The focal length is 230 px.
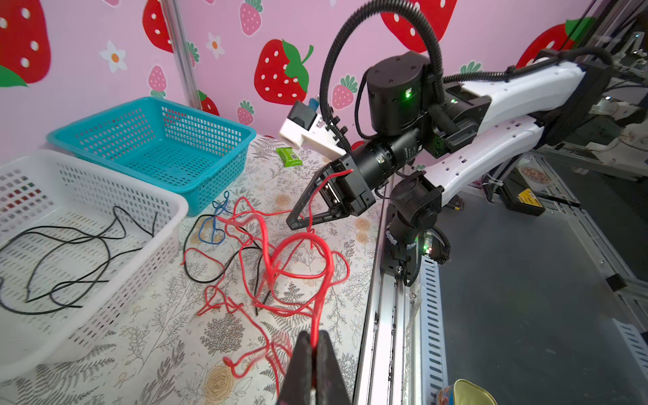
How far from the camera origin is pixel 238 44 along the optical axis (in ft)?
2.111

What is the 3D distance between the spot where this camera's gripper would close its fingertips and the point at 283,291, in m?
0.327

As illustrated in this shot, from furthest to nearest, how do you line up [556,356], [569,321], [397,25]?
[397,25] > [569,321] > [556,356]

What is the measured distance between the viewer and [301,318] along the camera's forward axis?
37.8 centimetres

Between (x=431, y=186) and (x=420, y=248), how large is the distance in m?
0.165

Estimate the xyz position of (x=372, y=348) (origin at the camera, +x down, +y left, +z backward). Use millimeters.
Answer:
(205, -89, -359)

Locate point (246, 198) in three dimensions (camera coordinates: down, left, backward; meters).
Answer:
(-0.026, 0.166, -0.540)

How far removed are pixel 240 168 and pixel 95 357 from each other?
1.333ft

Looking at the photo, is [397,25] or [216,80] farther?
[216,80]

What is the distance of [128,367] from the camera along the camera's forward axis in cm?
31.0

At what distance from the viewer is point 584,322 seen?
16.69 inches

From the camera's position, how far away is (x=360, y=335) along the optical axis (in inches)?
14.58

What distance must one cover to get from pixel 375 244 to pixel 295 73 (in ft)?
1.630

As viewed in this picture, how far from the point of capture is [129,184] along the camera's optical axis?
0.394 m

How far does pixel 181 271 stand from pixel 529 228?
0.804 m

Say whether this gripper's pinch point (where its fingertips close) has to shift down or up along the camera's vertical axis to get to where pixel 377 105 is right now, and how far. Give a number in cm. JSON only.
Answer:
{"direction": "up", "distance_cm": 15.6}

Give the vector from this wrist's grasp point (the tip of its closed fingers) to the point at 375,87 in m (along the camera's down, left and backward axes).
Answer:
(-0.168, -0.060, -0.138)

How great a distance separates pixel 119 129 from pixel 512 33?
905 mm

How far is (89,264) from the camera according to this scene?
0.392 meters

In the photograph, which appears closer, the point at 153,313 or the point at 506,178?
the point at 153,313

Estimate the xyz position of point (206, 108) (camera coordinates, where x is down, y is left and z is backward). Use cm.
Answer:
(-34.1, 39.3, -81.4)

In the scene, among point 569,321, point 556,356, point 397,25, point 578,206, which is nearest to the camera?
point 556,356

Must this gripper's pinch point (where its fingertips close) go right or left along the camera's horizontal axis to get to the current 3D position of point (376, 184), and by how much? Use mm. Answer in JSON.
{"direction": "right", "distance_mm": 73}

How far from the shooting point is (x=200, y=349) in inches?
13.12

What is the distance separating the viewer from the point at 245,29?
0.613 metres

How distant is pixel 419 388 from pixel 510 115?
1.221 ft

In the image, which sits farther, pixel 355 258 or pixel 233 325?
pixel 355 258
